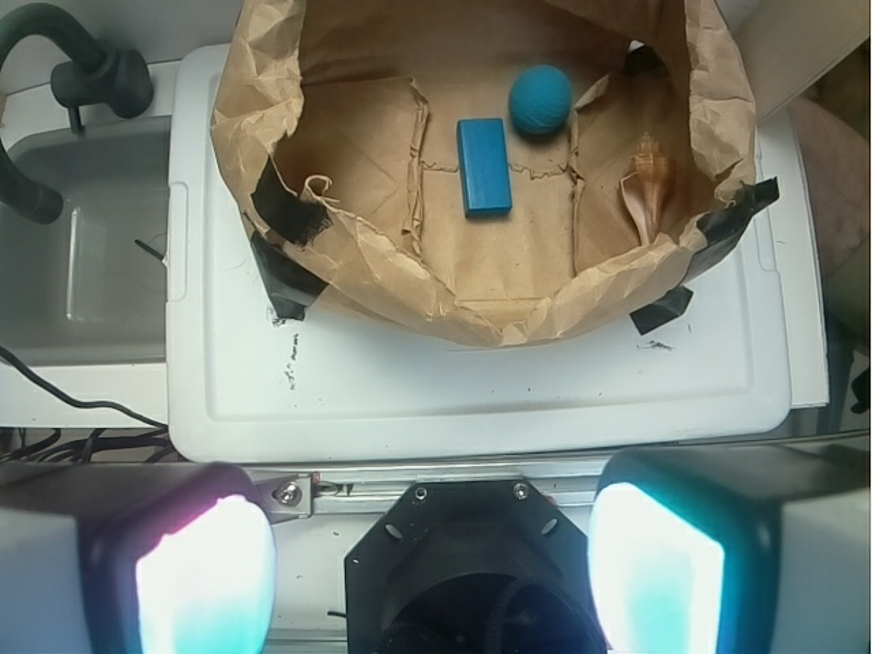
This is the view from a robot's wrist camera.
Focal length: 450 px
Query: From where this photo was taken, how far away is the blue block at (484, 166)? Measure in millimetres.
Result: approximately 290 millimetres
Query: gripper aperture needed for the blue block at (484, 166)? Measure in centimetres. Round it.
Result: approximately 3 centimetres
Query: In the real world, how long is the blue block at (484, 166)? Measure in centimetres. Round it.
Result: approximately 7 centimetres
